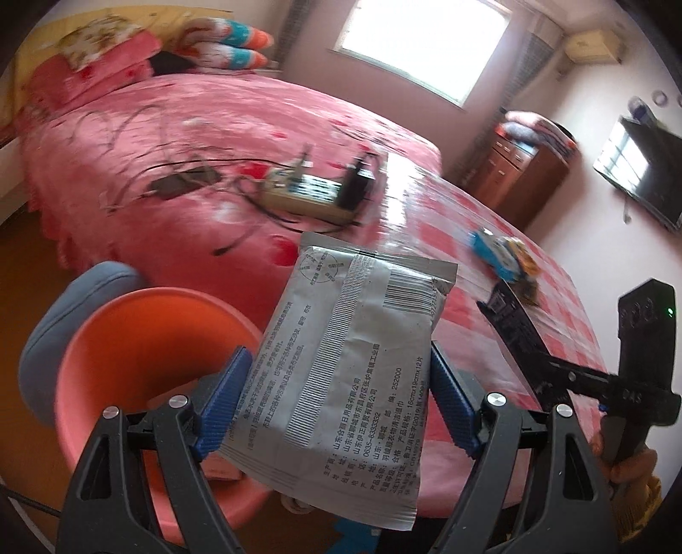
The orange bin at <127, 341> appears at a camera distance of 7.7 in.
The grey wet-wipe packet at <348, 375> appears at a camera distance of 3.8 in.
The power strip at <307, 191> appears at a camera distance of 16.8 in.
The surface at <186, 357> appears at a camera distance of 10.0 in.
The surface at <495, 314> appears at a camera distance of 6.5 in.
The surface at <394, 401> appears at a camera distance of 3.6 in.
